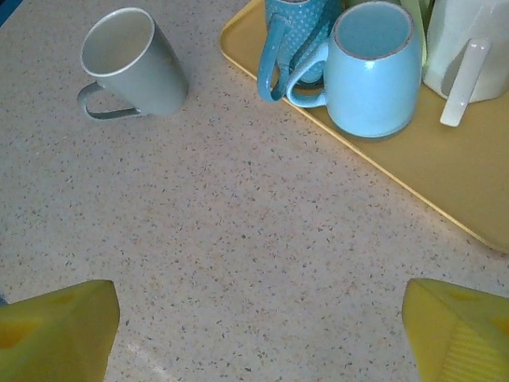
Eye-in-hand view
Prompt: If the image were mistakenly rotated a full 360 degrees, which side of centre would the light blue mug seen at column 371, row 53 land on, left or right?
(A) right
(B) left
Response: A

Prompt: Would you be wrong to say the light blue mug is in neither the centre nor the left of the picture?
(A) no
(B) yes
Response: A

